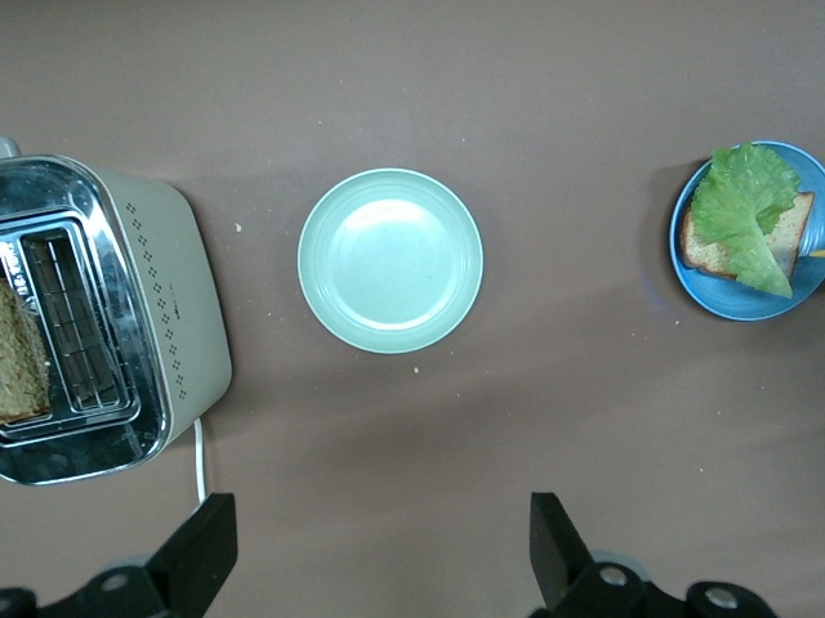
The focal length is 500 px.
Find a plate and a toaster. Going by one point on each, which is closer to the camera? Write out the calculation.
Plate: at (391, 256), depth: about 55.4 cm
Toaster: at (107, 271), depth: about 36.9 cm
Depths: 36.9 < 55.4
Closer to the camera: toaster
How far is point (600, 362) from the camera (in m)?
0.589
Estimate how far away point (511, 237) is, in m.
0.563
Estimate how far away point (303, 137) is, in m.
0.537
